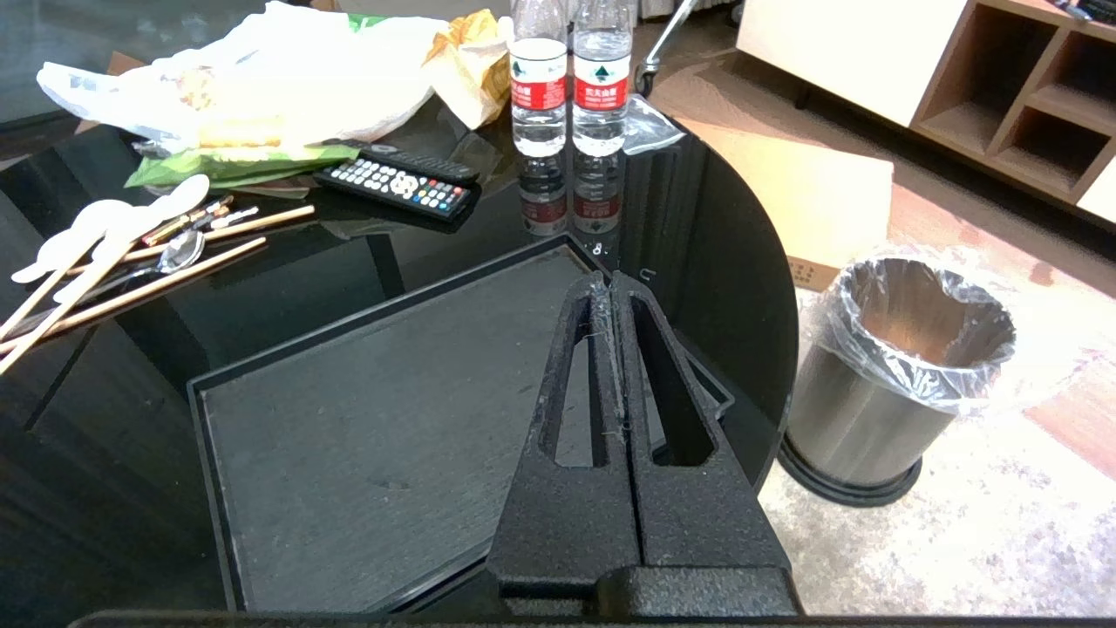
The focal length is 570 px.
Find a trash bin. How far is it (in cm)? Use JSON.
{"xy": [893, 385], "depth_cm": 62.2}
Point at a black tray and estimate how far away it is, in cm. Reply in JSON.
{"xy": [416, 373], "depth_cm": 45.4}
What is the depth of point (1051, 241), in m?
1.268
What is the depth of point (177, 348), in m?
0.491
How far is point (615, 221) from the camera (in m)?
0.603
